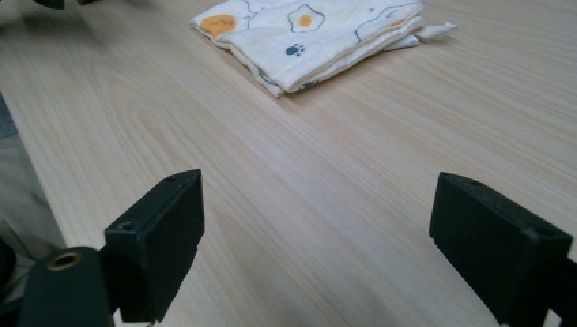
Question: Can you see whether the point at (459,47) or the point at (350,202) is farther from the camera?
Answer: The point at (459,47).

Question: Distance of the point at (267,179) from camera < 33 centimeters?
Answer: Yes.

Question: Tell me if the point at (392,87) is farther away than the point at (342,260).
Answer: Yes.

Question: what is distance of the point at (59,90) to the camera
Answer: 22.6 centimeters.

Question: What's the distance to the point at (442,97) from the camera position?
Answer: 20.2 centimeters.

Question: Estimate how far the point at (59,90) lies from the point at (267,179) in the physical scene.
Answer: 18.6 centimeters.

